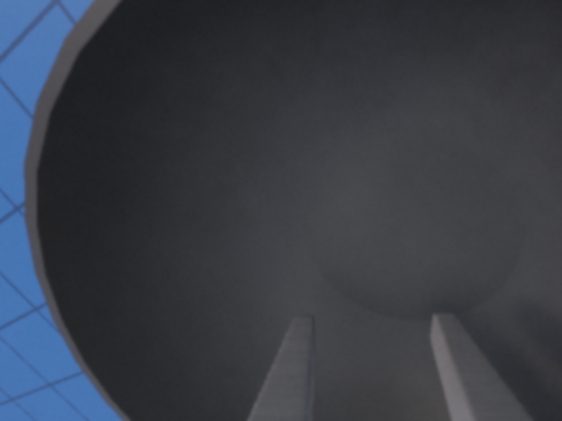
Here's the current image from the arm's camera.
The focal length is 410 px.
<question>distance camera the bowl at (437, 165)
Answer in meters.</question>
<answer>around 0.114 m</answer>
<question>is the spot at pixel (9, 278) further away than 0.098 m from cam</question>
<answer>yes</answer>
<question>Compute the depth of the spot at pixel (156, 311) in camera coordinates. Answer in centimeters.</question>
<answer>around 13.7 cm</answer>
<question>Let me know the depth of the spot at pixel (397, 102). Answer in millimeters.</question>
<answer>around 108 mm</answer>
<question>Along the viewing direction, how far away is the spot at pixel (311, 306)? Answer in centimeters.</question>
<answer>around 15.3 cm</answer>
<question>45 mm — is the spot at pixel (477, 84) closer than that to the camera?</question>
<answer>no</answer>
